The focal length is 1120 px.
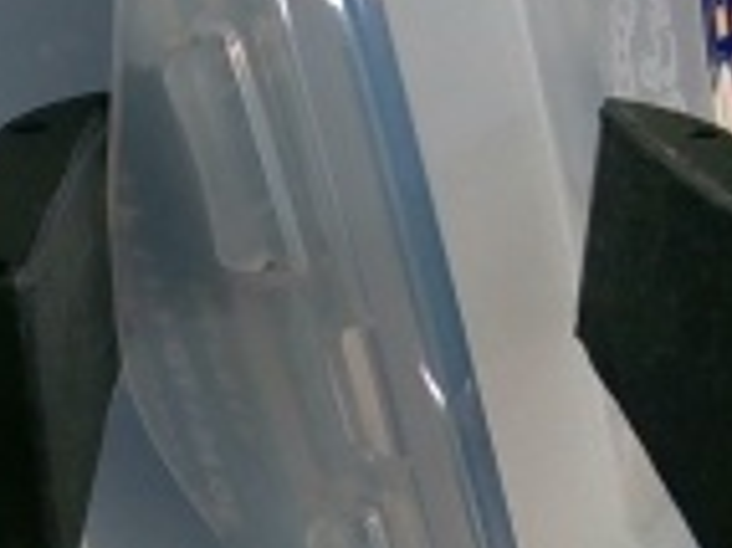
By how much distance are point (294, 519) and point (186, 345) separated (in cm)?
2.0

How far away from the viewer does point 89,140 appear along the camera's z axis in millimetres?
97

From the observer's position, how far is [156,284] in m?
0.105

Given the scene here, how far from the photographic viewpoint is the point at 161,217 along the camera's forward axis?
101 millimetres

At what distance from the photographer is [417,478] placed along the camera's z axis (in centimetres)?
10.2

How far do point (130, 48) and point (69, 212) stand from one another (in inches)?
0.66

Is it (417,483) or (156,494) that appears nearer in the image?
(417,483)

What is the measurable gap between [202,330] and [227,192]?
16mm

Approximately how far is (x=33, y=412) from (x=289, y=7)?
0.037 meters

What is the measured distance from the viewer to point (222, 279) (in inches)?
3.96

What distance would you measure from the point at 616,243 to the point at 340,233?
2.6 centimetres

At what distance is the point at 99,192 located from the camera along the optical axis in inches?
3.95

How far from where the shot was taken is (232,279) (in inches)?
3.93

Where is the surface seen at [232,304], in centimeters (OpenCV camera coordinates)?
(-1.2, 0.3, 10.1)

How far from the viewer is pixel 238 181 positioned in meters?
0.095

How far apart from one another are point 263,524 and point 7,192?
0.152 feet

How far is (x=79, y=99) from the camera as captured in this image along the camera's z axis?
10.3 cm

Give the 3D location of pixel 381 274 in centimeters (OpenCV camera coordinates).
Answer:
(0.1, 0.0, 9.4)

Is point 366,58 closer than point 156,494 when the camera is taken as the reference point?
Yes

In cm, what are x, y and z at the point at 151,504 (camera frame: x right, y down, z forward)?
(-2.7, 2.9, 13.9)
